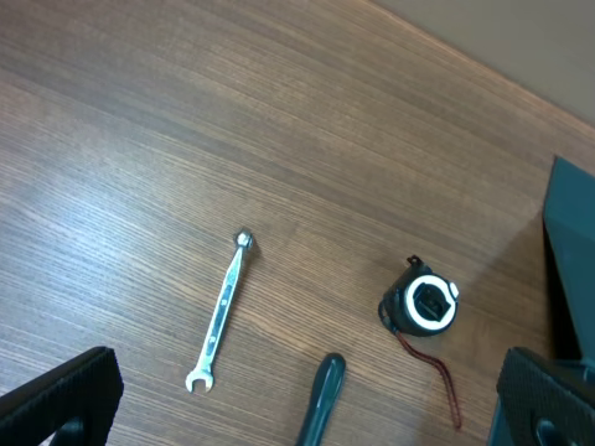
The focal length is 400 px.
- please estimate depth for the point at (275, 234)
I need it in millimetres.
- 353 mm.
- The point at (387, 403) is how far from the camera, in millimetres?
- 331 mm.
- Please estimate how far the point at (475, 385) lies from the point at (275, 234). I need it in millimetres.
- 223 mm.
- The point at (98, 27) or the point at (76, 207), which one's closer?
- The point at (76, 207).
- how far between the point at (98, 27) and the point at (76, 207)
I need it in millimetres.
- 175 mm.
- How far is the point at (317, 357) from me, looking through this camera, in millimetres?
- 331 mm.
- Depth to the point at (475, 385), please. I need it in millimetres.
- 350 mm.
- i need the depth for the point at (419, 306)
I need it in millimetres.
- 323 mm.
